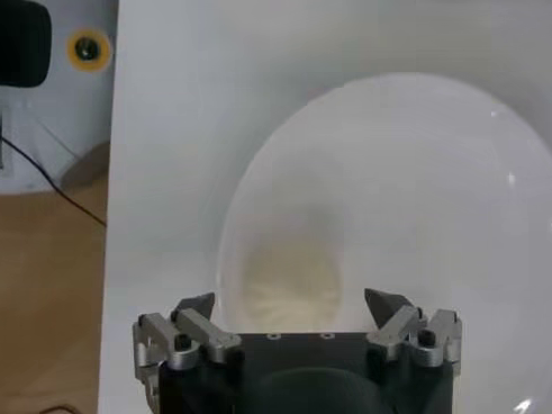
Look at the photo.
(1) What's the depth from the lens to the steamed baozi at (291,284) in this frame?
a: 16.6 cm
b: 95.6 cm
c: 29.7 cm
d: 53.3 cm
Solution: c
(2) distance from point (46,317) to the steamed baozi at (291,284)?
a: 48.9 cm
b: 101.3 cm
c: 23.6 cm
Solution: b
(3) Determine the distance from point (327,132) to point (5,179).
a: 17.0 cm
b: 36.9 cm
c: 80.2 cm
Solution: c
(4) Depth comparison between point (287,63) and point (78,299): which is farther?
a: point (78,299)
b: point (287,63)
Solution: a
